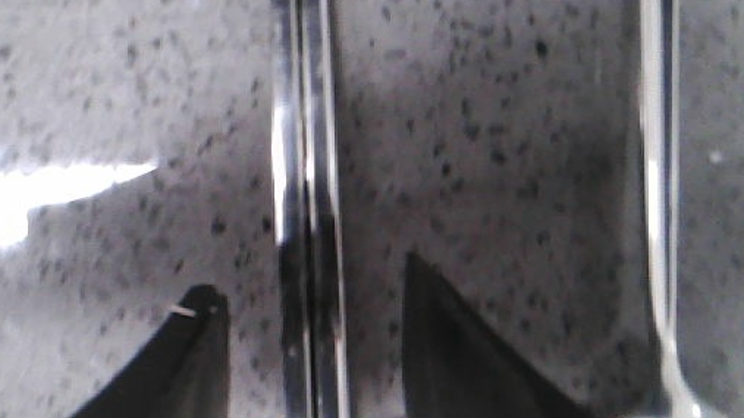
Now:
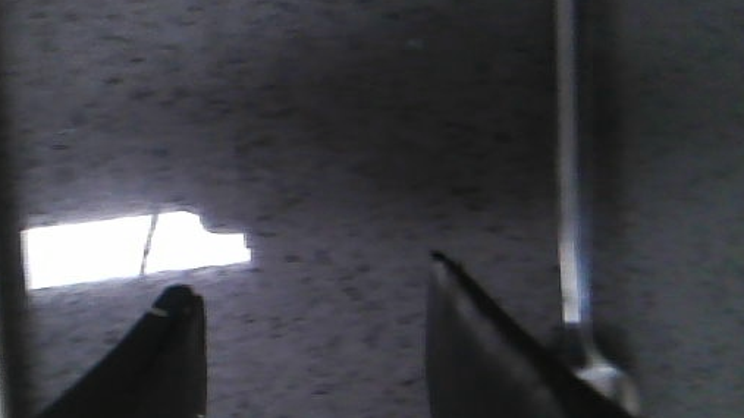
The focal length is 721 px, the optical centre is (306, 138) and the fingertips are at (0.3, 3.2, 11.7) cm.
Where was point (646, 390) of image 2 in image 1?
out of view
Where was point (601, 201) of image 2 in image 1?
[693, 154]
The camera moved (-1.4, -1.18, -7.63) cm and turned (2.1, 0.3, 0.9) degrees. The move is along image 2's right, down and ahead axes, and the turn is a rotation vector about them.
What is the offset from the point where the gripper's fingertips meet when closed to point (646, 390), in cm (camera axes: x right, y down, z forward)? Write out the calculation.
In image 1: out of view, so can't triangulate
Depth by eye ~ 21.7 cm
Right of the camera ~ 10.1 cm
Down from the camera ~ 7.5 cm
From the fingertips = (right, down, depth) - fingertips = (10.1, 7.5, 21.7) - (0.3, 3.2, 11.7) = (9.8, 4.3, 10.0) cm
Would the fingertips close on that exact spot? no
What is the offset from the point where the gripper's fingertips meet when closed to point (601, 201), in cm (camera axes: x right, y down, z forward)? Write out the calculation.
In image 1: (693, 154)
Lens distortion: small
Corrected for the turn = (693, 154) rotated by (-2.1, -0.3, -0.9) degrees = (689, 174)
Parallax in x = 689 - 601 = 88 px
Pixels from centre = 689 - 306 = 383 px
Depth = (focal length * move right - pixels from centre * move ahead) / parallax = (721 * (-1.4) - 383 * (-7.63)) / 88 = (-1009.4 - (-2922.29)) / 88 = 1912.89 / 88 = 21.7 cm
Right of the camera = (x - centre x) * depth / focal length = (601 - 306) * 21.7 / 721 = 8.9 cm
Down from the camera = (y - centre y) * depth / focal length = (201 - 138) * 21.7 / 721 = 1.9 cm
From the fingertips = (right, down, depth) - fingertips = (8.9, 1.9, 21.7) - (0.3, 3.2, 11.7) = (8.6, -1.3, 10.0) cm
Would the fingertips close on that exact spot? no
